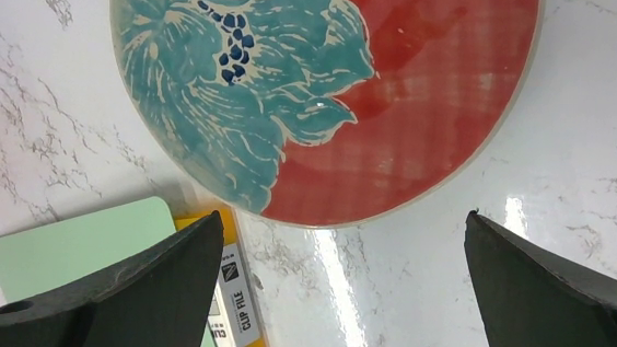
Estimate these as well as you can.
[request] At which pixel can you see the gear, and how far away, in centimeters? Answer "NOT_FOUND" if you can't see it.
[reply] NOT_FOUND
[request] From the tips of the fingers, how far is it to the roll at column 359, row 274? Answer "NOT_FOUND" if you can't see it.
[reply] NOT_FOUND
